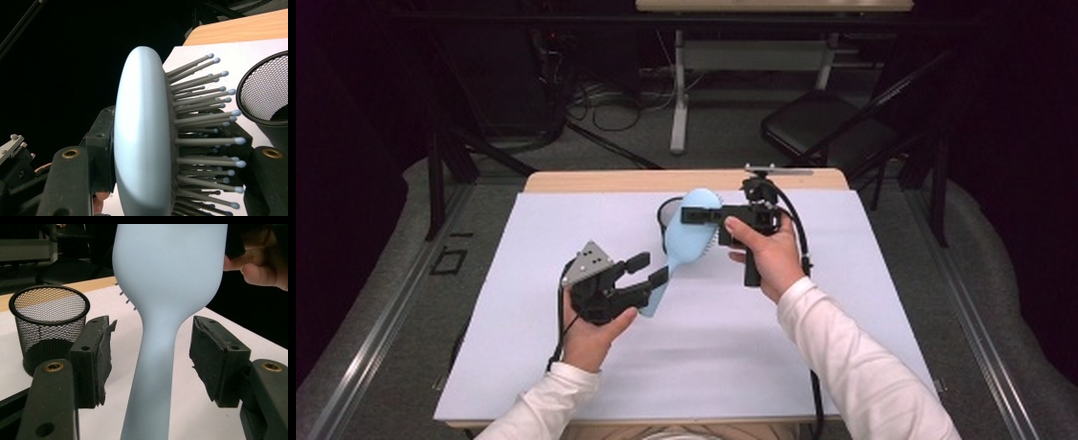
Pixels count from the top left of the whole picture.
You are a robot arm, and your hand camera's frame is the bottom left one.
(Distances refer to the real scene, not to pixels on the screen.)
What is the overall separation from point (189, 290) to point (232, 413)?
244 mm

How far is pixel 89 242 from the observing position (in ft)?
6.559

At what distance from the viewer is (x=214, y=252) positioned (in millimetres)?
122

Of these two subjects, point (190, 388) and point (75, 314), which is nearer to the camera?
point (75, 314)

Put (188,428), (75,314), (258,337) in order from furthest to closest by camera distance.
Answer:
(258,337) > (75,314) > (188,428)

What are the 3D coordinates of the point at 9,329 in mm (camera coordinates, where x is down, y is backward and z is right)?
(-4, -331, -219)

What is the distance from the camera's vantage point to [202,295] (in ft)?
0.400

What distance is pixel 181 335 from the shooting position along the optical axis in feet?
1.406

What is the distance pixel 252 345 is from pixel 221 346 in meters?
0.415

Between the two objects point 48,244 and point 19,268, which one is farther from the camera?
point 19,268

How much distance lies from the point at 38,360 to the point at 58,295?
0.092 m

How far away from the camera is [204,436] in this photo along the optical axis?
0.838 feet

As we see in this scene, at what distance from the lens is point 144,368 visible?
11.1 cm

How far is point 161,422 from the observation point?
0.351 ft

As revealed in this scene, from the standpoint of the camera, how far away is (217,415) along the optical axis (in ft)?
0.936

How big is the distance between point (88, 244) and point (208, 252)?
2179mm

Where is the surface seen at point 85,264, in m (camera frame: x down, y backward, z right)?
(-0.392, -1.196, -0.340)
